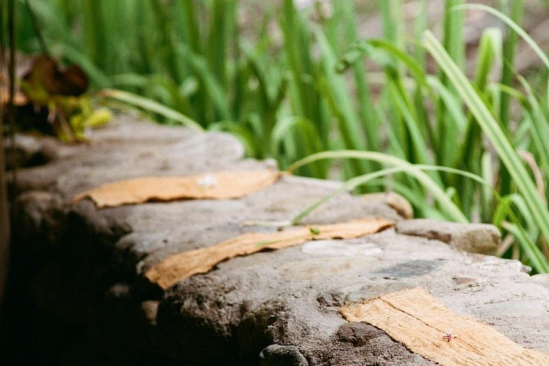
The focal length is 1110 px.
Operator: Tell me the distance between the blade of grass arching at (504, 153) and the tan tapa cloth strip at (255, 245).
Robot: 0.39 metres
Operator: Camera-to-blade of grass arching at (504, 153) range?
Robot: 1.61 metres
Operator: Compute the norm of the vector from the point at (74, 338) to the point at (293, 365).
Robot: 0.79 metres
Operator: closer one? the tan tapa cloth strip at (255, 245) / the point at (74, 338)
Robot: the tan tapa cloth strip at (255, 245)
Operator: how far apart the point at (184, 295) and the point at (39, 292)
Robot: 0.58 metres
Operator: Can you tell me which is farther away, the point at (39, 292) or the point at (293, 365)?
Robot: the point at (39, 292)
